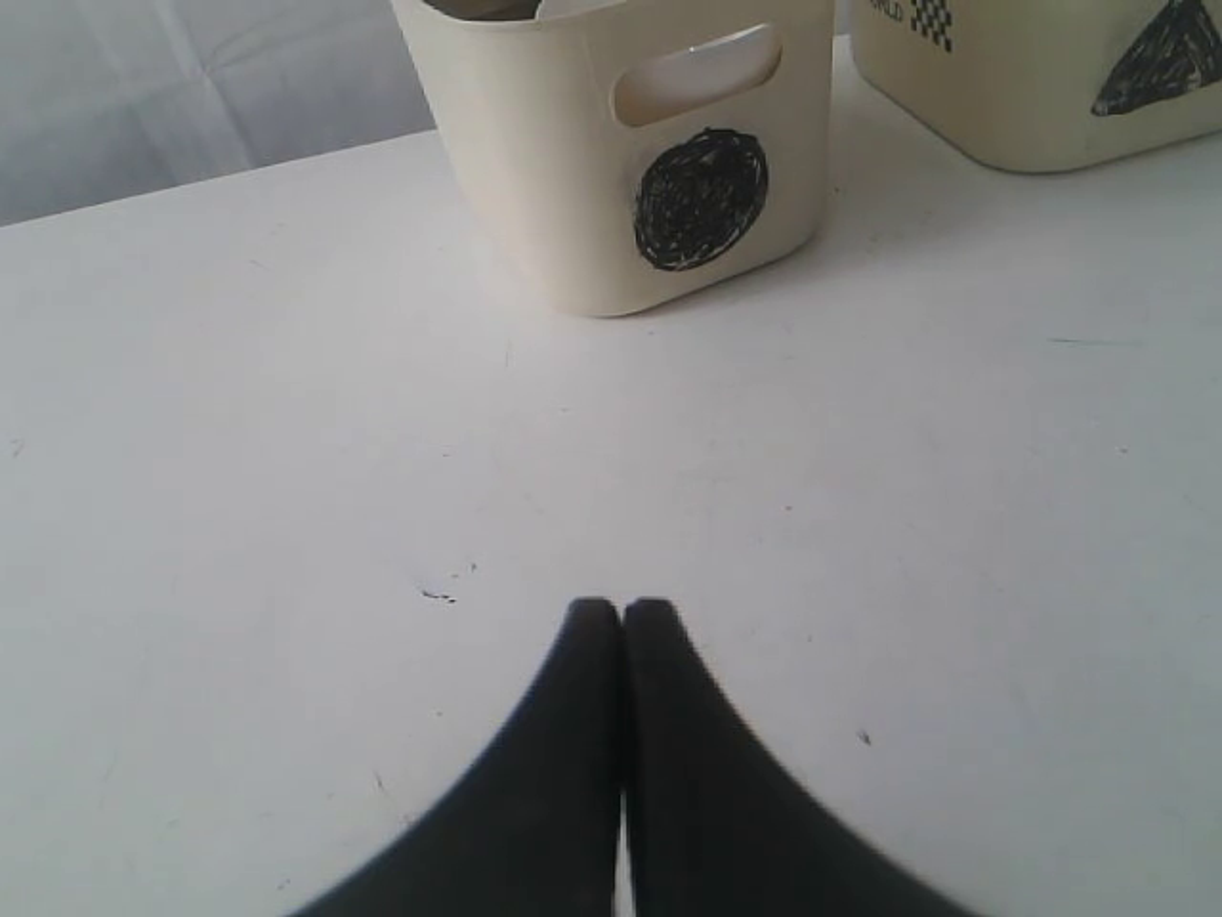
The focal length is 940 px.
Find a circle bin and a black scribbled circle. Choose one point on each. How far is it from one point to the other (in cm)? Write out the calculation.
Circle bin: pixel (631, 201), depth ≈ 41.8 cm
Black scribbled circle: pixel (701, 195), depth ≈ 43.0 cm
Difference in the image plane ≈ 3.3 cm
Depth difference = 43.0 − 41.8 = 1.2 cm
Straight-line distance = √(difference in the image plane² + depth difference²) = √(3.3² + 1.2²) = 3.5 cm
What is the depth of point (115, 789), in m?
0.30
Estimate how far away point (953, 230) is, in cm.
48.0
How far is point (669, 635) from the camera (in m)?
0.10
